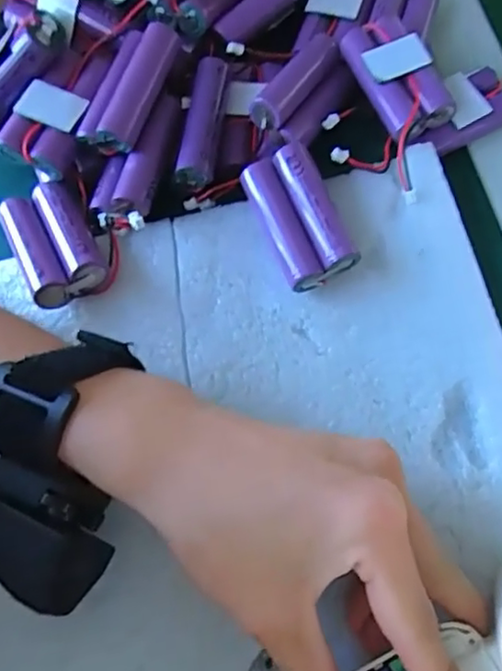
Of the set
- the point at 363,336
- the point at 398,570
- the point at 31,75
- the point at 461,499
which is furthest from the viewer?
the point at 31,75

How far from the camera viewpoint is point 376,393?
277 mm

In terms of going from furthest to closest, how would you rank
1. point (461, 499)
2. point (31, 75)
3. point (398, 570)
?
point (31, 75)
point (461, 499)
point (398, 570)

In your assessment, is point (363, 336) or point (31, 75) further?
point (31, 75)

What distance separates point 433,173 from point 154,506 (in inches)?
7.80

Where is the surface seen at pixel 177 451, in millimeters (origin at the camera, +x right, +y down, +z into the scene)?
(-23, 39, 217)

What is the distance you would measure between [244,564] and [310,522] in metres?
0.027

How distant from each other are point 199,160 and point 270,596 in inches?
7.90

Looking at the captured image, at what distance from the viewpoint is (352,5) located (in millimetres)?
340

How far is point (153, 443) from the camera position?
221mm

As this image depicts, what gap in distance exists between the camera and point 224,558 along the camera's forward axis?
0.207 meters

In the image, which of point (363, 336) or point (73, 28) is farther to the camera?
point (73, 28)

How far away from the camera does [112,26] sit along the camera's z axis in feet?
1.093

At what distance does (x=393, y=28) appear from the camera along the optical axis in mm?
305

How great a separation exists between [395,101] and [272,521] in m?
0.221

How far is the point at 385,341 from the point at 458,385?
0.039 m

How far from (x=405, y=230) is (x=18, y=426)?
0.612 ft

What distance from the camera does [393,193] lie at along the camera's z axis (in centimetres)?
29.9

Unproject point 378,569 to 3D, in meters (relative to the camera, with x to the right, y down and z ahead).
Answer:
(0.042, 0.075, 0.197)

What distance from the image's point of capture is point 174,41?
319 millimetres

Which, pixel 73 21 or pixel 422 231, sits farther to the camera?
pixel 73 21

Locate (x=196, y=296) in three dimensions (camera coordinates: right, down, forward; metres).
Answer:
(-0.024, -0.019, 0.307)

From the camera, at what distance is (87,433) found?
22.3 cm
